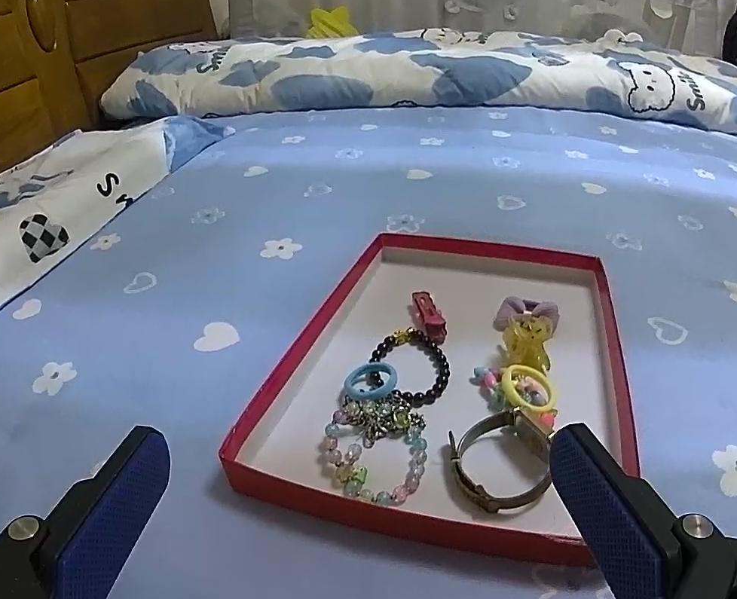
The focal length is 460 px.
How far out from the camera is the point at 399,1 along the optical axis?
143.8 cm

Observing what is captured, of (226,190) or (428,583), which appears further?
(226,190)

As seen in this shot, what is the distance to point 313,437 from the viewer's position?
0.27m

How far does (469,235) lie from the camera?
48.0cm

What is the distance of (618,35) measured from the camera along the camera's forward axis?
1.29m

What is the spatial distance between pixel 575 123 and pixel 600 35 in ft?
2.99

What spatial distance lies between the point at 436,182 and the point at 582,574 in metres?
0.52

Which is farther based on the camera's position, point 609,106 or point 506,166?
point 609,106

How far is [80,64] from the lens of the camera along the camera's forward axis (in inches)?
35.03

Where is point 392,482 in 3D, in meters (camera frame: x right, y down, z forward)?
(0.013, 0.099, 0.237)

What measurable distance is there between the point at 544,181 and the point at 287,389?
0.48m

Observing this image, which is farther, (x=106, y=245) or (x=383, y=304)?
(x=106, y=245)

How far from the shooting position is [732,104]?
2.898 ft

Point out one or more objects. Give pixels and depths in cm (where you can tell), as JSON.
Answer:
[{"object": "red clip", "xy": [428, 317], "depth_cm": 34.8}, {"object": "flat pillow", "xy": [29, 225], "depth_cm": 47.3}, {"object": "black bead bracelet", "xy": [434, 354]}, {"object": "gold watch", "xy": [492, 463], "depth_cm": 24.4}, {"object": "pastel bead bracelet", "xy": [413, 470]}, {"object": "rolled blue-and-white quilt", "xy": [428, 82], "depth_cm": 96.0}]

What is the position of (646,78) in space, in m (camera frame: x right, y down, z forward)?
(0.707, -0.554, 0.922)

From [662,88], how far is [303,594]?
1255 mm

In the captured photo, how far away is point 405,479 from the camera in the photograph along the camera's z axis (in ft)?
0.78

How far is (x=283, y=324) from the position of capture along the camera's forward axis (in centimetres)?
36.8
